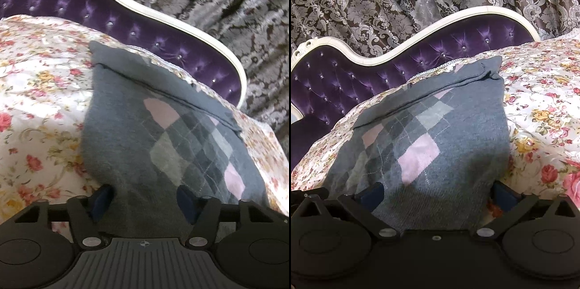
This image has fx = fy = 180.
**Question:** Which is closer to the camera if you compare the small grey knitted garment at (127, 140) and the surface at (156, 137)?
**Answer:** The small grey knitted garment at (127, 140)

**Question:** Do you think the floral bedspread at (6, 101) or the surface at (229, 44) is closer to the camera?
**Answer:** The floral bedspread at (6, 101)

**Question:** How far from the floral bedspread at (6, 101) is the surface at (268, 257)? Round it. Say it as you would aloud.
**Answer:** Twenty-four centimetres

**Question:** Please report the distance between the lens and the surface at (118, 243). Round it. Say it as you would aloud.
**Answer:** Six centimetres

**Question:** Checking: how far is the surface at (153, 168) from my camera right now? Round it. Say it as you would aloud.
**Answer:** Nineteen centimetres

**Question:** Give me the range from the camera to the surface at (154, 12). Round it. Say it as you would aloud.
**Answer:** Fifty-three centimetres

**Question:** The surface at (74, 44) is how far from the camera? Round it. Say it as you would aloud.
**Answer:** Thirty-four centimetres

